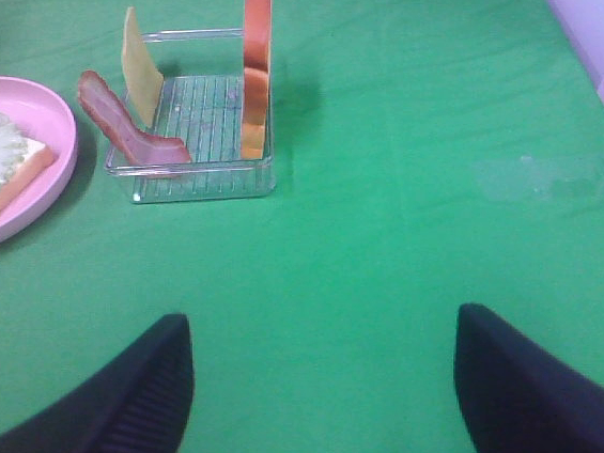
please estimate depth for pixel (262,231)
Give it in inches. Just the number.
17.2
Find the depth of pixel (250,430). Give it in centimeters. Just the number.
34.4
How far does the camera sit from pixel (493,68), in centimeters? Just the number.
55.7
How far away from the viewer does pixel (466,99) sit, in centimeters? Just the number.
52.7
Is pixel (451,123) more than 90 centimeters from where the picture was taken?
No
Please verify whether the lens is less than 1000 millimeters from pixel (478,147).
Yes
